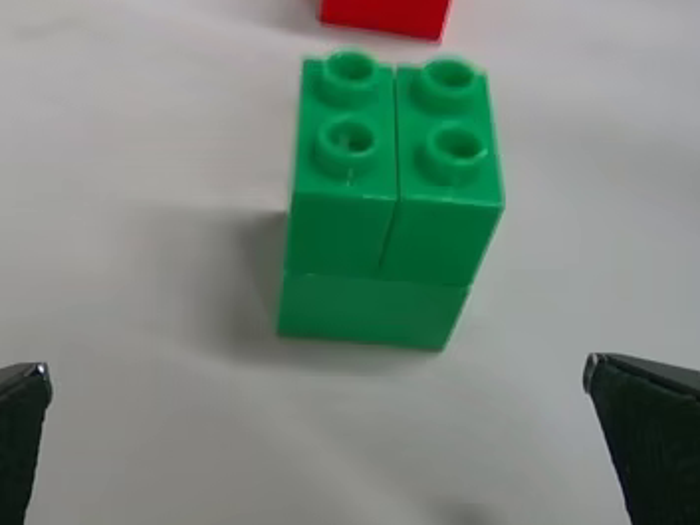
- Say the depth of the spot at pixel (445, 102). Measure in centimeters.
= 13.0
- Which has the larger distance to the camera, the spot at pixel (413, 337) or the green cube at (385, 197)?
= spot at pixel (413, 337)
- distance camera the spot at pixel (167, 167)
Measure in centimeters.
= 16.4
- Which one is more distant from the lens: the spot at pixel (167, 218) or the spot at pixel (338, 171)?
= spot at pixel (167, 218)
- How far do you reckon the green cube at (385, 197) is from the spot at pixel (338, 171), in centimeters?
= 0.8
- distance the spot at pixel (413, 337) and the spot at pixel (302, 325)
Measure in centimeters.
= 2.0
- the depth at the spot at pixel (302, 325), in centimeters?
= 13.8
